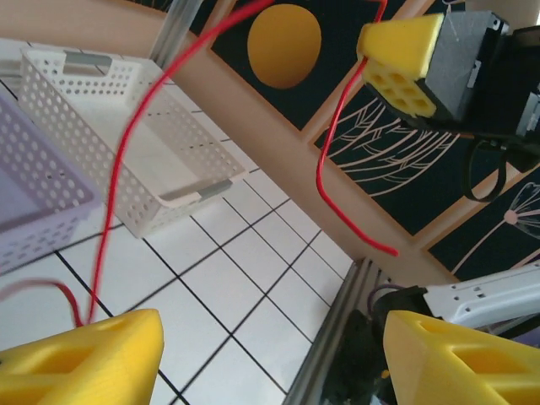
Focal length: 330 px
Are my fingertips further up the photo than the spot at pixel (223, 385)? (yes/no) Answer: Yes.
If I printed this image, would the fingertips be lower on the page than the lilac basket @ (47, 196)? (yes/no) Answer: Yes.
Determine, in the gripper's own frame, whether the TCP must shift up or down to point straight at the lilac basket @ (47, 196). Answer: Down.
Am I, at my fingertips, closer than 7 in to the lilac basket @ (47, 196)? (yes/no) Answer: No.
